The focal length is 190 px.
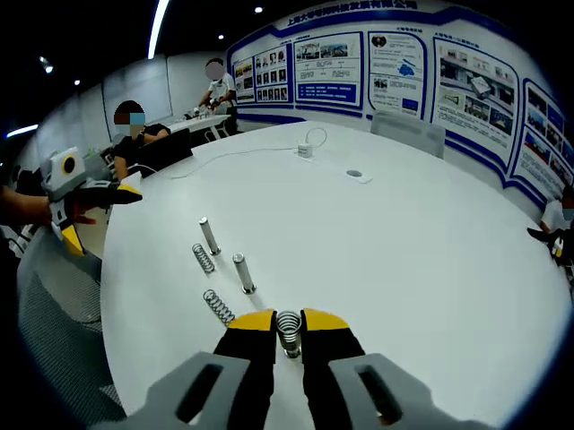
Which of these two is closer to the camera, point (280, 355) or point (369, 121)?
point (280, 355)

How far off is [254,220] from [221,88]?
272.2cm

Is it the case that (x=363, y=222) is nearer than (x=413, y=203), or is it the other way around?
(x=363, y=222)

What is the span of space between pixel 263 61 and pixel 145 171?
11.161 ft

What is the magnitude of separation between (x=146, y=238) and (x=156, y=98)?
468.2 cm

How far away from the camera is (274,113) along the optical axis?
3.05 metres

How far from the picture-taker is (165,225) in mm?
307

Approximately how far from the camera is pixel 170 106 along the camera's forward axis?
10.211 feet

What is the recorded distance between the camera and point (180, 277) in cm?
21.8

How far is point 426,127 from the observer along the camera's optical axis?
28.11 inches

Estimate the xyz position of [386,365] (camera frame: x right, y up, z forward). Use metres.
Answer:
(0.033, -0.050, 0.044)

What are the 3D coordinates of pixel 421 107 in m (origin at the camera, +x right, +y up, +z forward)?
(1.322, 1.155, 1.304)

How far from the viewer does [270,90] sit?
111.02 inches

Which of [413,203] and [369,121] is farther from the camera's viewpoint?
[369,121]

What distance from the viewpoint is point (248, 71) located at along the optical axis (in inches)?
115.04

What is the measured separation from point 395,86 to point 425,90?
351mm

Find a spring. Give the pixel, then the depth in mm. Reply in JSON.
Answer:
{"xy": [287, 331], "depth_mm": 100}

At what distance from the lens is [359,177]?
430mm
